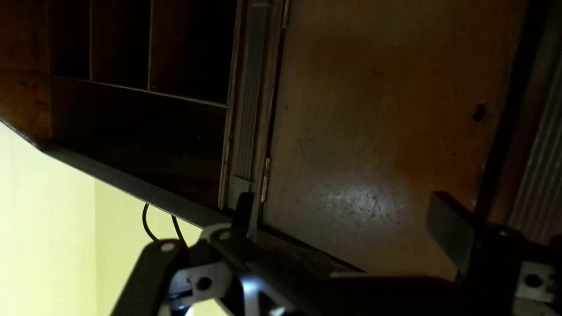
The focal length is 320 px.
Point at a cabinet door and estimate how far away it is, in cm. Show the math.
Location: (364, 123)
Endpoints: (276, 114), (491, 142)
Apparent span = sqrt((491 - 276)**2 + (142 - 114)**2) = 217 px
Real span ~ 14.3 cm
Depth = focal length * real span / apparent span = 320 * 14.3 / 217 = 21.1 cm
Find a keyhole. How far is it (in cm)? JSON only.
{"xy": [480, 113], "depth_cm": 17.1}
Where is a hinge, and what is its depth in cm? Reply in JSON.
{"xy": [265, 179], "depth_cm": 26.4}
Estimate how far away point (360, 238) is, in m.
0.22
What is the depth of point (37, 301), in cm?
90.5
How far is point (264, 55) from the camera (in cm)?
25.2
